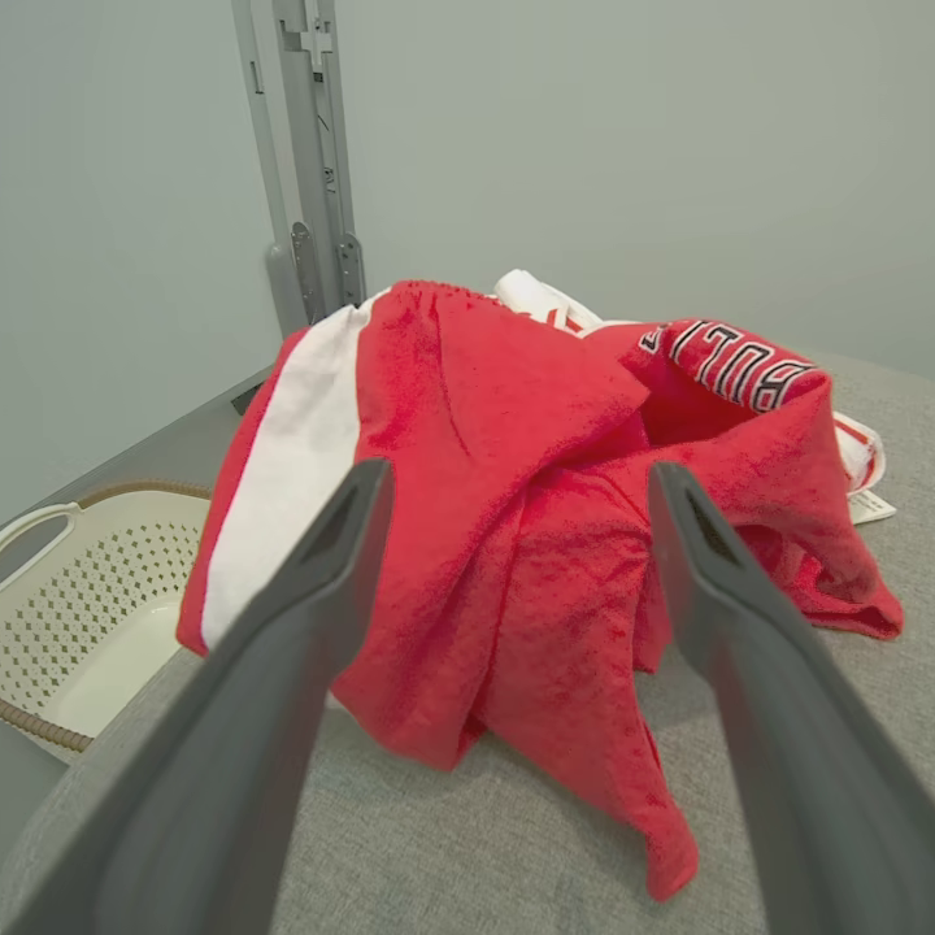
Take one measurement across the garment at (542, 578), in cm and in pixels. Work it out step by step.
True span ≈ 15.6 cm
Endpoints: (441, 769), (680, 321)
Apparent span = √((680 − 441)² + (769 − 321)²) = 508 px
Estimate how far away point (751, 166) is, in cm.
64.5
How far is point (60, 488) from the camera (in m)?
0.707
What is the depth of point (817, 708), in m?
0.063
